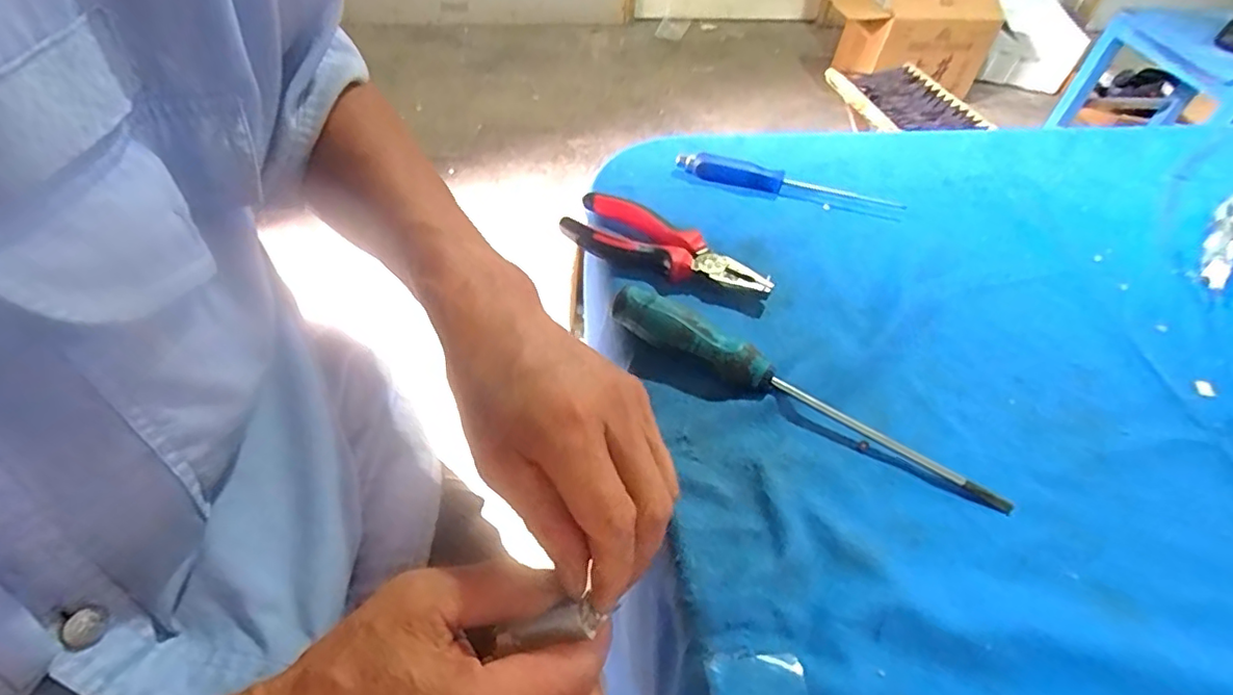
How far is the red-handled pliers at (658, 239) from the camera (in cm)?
44.6
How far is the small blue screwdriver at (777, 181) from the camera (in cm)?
51.9
